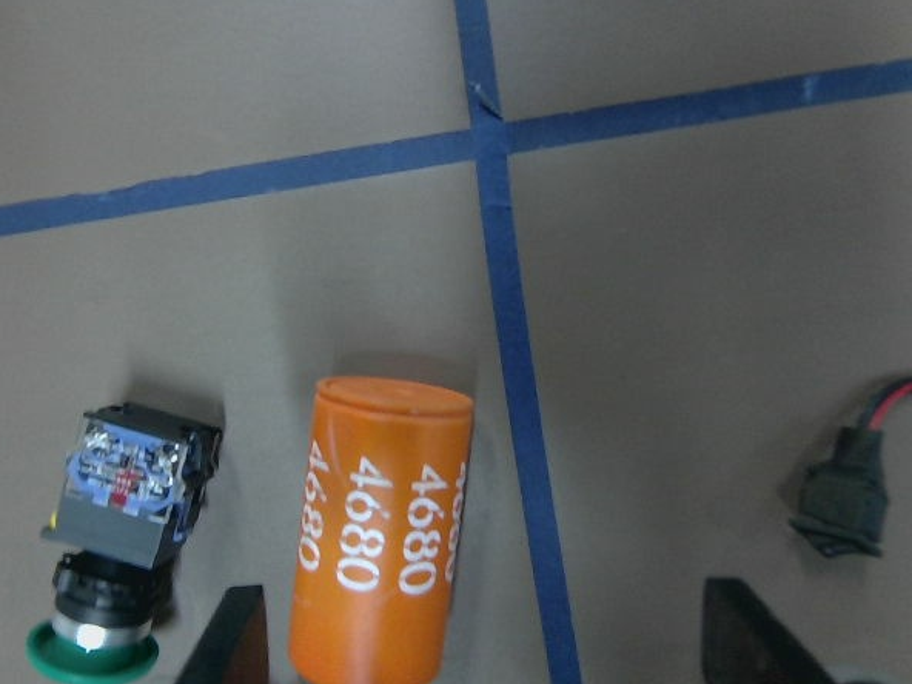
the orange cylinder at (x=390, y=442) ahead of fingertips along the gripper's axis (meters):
0.03
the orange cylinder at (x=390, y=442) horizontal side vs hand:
left
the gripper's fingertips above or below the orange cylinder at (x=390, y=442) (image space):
below
